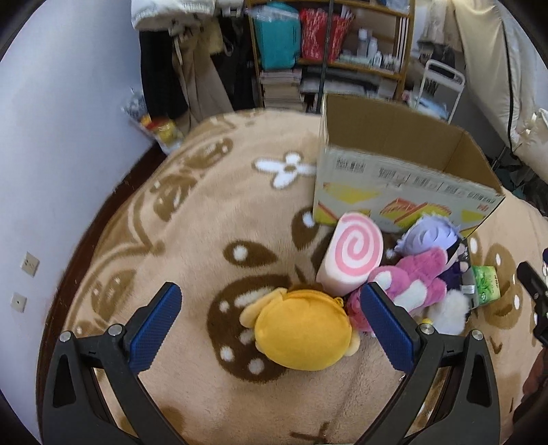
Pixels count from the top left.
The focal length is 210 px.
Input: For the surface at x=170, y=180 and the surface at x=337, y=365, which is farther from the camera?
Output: The surface at x=170, y=180
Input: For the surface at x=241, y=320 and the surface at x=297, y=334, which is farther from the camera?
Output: The surface at x=241, y=320
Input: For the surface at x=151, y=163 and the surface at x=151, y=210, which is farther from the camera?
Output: The surface at x=151, y=163
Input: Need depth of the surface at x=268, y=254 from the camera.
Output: 24 cm
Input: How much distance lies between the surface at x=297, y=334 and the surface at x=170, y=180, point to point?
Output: 32 cm
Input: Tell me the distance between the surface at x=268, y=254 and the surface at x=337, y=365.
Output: 15 cm
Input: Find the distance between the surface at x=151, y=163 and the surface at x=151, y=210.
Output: 96 cm
